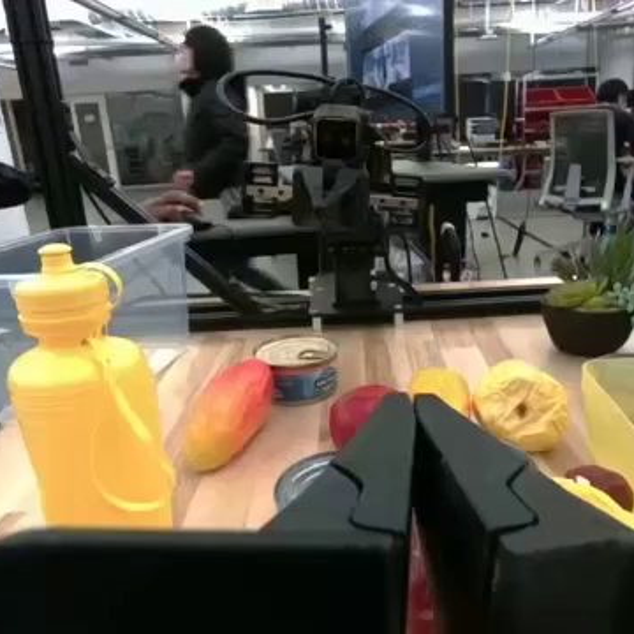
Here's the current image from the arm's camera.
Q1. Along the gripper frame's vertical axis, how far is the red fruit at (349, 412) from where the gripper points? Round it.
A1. Down: 15 centimeters.

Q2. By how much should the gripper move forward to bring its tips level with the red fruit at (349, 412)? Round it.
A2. 28 centimeters.

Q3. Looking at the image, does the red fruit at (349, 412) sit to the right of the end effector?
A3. No.

